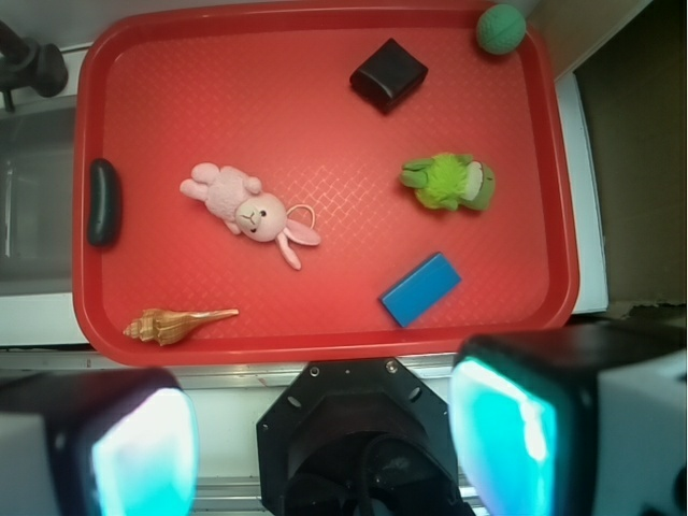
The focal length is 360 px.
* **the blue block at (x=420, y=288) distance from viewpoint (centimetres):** 28.4
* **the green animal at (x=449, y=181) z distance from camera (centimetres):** 26.5
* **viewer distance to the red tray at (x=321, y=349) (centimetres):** 28.3
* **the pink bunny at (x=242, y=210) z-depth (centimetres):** 26.5
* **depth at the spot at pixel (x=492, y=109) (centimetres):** 30.5
